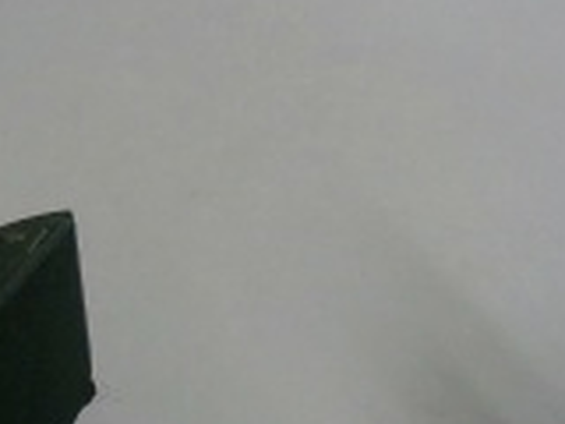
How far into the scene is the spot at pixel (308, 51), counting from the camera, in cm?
23.5
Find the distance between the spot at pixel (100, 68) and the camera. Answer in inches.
10.3
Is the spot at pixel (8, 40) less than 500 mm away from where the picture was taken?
Yep.
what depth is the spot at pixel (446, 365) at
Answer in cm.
16.1
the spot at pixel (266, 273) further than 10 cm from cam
Yep.
